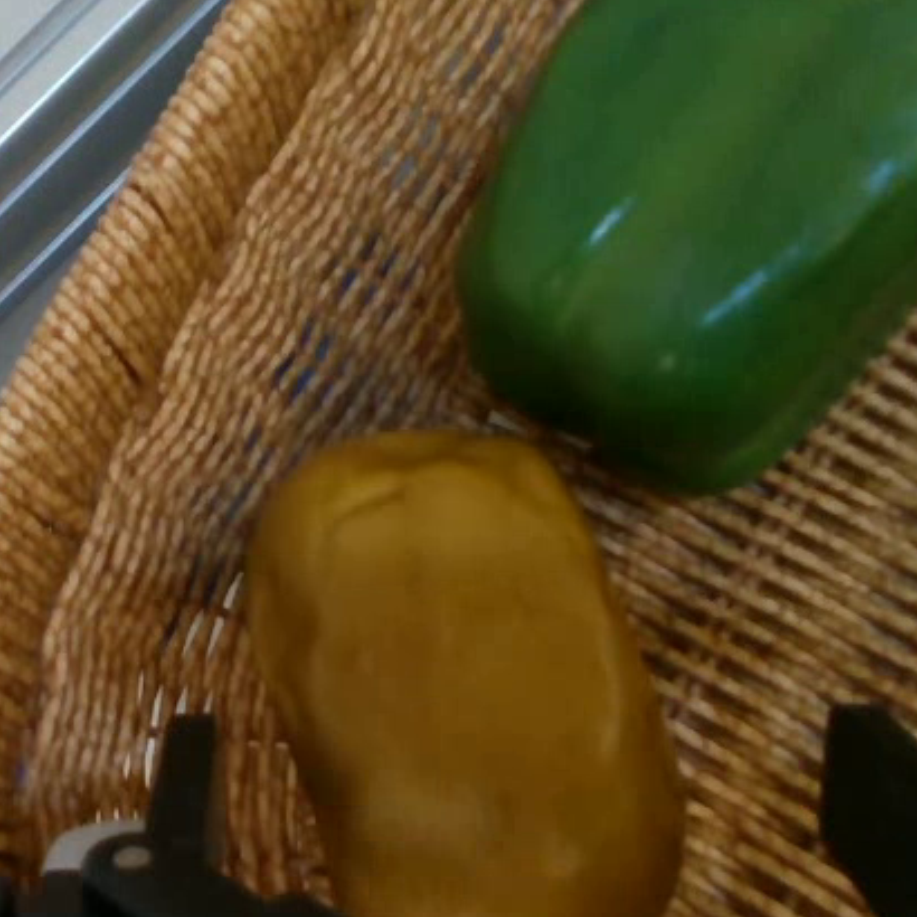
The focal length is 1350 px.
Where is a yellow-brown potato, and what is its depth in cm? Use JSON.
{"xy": [448, 654], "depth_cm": 19.4}
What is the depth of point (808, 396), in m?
0.20
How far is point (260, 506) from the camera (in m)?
0.24
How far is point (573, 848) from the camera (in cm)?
18.6
